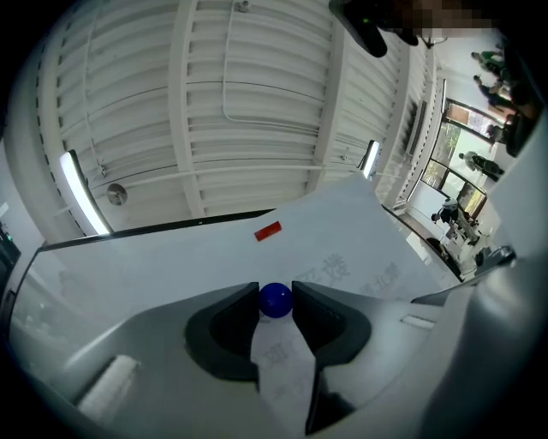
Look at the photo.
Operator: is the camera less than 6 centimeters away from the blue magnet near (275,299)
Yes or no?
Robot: No
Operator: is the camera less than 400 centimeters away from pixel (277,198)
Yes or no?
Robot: Yes
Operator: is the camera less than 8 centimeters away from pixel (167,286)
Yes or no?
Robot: No
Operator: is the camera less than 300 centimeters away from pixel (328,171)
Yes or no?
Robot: Yes
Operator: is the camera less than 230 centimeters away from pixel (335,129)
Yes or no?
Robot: Yes
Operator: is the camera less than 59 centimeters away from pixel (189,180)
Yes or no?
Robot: No
